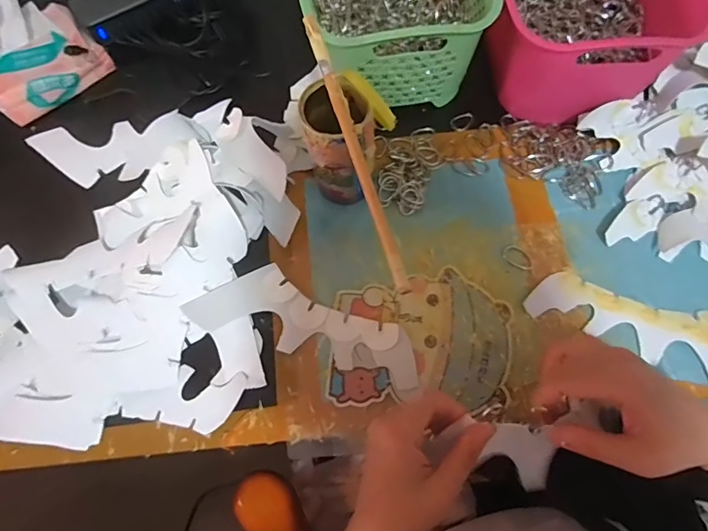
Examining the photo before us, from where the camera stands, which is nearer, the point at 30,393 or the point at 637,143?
the point at 30,393

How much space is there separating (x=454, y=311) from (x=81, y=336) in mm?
359

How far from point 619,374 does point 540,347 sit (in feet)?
0.469

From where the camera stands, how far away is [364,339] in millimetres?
433

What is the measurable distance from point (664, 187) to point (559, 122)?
0.429 feet

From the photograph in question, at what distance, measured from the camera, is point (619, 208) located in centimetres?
46.7

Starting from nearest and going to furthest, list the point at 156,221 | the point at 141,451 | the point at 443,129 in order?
1. the point at 141,451
2. the point at 156,221
3. the point at 443,129

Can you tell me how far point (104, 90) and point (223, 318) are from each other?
0.345 m

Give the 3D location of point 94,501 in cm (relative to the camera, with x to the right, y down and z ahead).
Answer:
(-60.2, 55.1, 103.4)

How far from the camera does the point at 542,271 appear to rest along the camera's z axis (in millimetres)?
452

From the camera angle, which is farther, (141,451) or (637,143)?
(637,143)

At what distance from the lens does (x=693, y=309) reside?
431mm

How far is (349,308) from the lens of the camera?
0.445m

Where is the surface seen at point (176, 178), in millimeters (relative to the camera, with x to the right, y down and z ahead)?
(-184, -90, 476)

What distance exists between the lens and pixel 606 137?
0.482 m

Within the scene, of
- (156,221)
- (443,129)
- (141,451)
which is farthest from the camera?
(443,129)

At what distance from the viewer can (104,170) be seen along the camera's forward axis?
522 millimetres

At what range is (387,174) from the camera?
0.491m

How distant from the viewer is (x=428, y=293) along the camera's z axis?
44.7 centimetres

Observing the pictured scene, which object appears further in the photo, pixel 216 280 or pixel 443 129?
pixel 443 129

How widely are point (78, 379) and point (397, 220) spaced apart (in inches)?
13.66

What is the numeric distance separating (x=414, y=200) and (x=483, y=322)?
0.149 m

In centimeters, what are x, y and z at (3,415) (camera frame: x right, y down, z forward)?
(-32.6, 14.1, 42.3)
